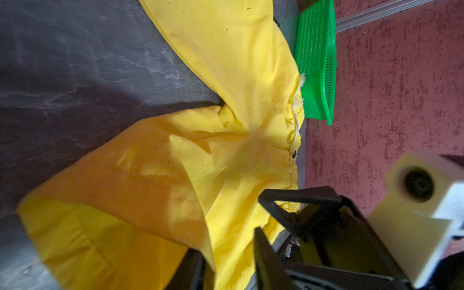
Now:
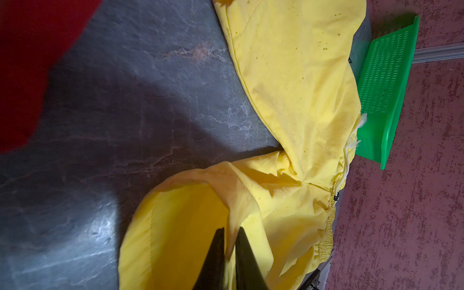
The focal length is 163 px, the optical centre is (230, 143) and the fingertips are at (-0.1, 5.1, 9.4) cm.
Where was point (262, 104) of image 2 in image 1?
[185, 49]
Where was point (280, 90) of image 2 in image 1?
[206, 40]
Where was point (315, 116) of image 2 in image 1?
[255, 75]
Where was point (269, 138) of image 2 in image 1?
[207, 92]
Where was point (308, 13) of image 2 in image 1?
out of view
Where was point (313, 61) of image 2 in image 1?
[239, 21]
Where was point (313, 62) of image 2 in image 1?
[240, 22]
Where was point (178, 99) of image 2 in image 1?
[70, 30]
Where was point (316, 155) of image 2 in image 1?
[263, 113]
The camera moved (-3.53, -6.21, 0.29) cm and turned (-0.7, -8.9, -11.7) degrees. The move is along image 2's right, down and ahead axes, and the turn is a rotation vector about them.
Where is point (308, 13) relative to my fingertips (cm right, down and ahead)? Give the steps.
Match in image 1: out of view, so can't triangulate
Depth by eye ≈ 20.9 cm
Right of the camera ≈ 10.1 cm
Down from the camera ≈ -15.6 cm
Offset = (right, down, depth) - fingertips = (10.1, -15.6, 20.9) - (-0.1, 5.1, 9.4) = (10.2, -20.7, 11.5) cm
Is that point where the fingertips would close? no
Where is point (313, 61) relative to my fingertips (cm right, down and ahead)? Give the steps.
Match in image 1: (239, 21)
Lens distortion: small
With the camera's turn undone = (239, 21) rotated by (0.7, 8.9, 11.7) degrees = (291, 21)
Disparity in y = 21 - 61 = -40 px
Pixels from centre = 21 - 143 = -122 px
Depth = (focal length * move down - pixels from centre * move ahead) / disparity = (163 * (-6.21) - (-122) * 0.29) / (-40) = (-1012.23 - (-35.38)) / (-40) = -976.85 / (-40) = 24.4 cm
Right of the camera ≈ 12.4 cm
Down from the camera ≈ -11.5 cm
Offset = (right, down, depth) - fingertips = (12.4, -11.5, 24.4) - (-0.1, 5.1, 9.4) = (12.5, -16.6, 15.0) cm
Is that point where the fingertips would close? no
